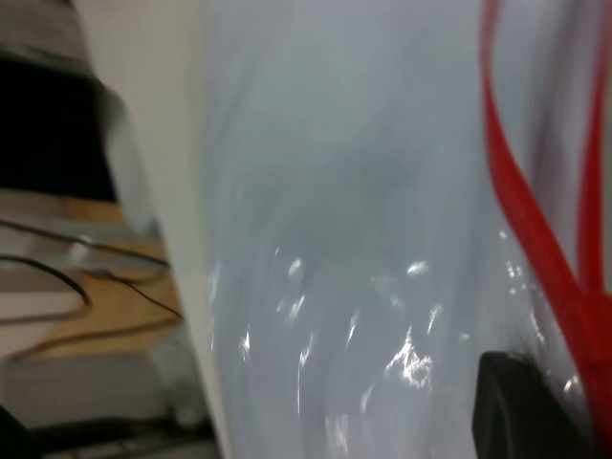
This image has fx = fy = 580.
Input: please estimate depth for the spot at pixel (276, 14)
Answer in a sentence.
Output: The spot at pixel (276, 14) sits 11.4 inches from the camera.
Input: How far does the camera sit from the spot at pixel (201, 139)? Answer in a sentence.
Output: The estimated depth of the spot at pixel (201, 139) from the camera is 13.1 inches.
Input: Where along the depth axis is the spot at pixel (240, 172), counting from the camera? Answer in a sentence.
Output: The spot at pixel (240, 172) is at a depth of 11.9 inches.
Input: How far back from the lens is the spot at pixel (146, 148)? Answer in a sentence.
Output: From the viewpoint of this photo, the spot at pixel (146, 148) is 14.8 inches away.
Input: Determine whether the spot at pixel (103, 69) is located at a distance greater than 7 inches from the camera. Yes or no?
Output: yes
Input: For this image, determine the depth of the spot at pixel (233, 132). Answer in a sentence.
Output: The camera depth at the spot at pixel (233, 132) is 12.2 inches.
